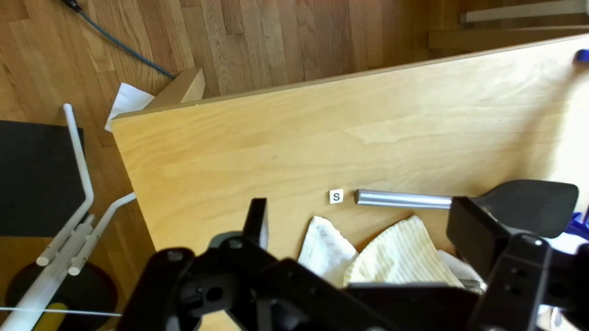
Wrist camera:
Input: Is the spot at (x=300, y=104) in excess of 20 cm from the lens? (yes/no)
Output: Yes
Input: Check the photo: how much farther is the spot at (x=54, y=33) than the spot at (x=258, y=250)?
Output: 85.9 cm
Input: Quick one: depth of the spot at (x=447, y=179)?
Output: 48.8 cm
Input: Range to the spot at (x=130, y=203)?
Output: 121.7 cm
Input: Please report the distance between the lens and the spot at (x=205, y=187).
Output: 41.5 cm
